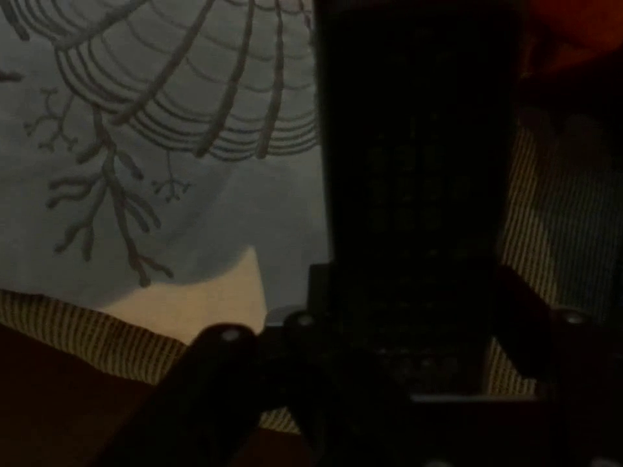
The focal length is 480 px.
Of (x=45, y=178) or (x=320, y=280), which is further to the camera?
(x=45, y=178)

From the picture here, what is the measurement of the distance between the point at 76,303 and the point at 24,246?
35 mm

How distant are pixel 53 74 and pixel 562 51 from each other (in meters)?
0.427

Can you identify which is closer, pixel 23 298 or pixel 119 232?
pixel 119 232

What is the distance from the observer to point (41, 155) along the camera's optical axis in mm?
212

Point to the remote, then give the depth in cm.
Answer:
(415, 163), 12.1 cm

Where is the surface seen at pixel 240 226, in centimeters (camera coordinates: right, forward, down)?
(-3.4, 23.0, -0.4)

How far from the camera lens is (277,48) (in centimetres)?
23.8

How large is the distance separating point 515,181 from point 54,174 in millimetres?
434

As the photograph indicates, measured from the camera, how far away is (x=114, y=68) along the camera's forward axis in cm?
21.6

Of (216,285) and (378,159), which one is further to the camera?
(216,285)

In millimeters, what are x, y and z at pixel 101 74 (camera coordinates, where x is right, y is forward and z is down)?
(-93, 214, -71)

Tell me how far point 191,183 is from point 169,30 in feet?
0.234

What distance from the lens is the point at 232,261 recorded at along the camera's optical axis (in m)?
0.231

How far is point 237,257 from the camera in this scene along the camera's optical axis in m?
0.231

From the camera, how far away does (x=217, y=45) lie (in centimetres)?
22.8

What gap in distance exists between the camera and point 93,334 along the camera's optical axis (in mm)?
320

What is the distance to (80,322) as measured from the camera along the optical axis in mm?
315
